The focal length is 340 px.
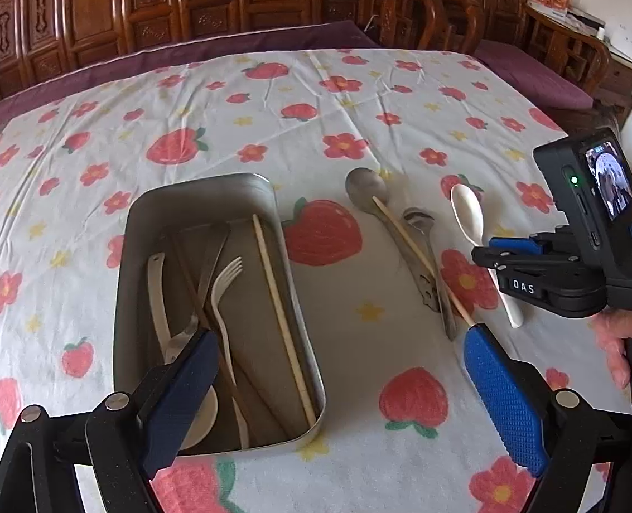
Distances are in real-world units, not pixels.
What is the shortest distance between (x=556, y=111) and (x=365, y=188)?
3.316 ft

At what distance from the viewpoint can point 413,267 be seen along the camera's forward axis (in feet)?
0.94

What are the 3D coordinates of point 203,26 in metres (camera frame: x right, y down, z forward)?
(-0.429, -0.822, 0.993)

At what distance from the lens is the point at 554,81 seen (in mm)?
879

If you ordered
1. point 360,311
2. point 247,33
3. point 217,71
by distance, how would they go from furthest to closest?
point 247,33 → point 217,71 → point 360,311

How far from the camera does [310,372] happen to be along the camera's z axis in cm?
22.7

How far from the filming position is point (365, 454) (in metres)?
0.20

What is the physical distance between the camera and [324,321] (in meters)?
0.26

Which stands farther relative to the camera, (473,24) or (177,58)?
(177,58)

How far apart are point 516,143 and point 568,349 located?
12.73 inches

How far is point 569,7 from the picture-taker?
1052 millimetres

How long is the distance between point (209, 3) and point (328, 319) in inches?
48.36

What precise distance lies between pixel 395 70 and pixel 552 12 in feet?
4.69

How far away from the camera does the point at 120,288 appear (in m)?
0.21

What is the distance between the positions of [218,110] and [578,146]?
1.444 ft

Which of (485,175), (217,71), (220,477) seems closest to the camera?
(220,477)

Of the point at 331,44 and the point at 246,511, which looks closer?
the point at 246,511

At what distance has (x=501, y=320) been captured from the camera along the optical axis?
0.26m

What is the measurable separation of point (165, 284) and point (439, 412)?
0.770 ft

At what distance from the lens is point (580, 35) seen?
835 millimetres

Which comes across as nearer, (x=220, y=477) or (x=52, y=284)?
(x=220, y=477)

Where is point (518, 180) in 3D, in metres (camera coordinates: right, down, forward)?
(0.254, -0.094, 0.370)

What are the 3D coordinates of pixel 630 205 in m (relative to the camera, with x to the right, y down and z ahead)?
(0.194, -0.029, 0.144)
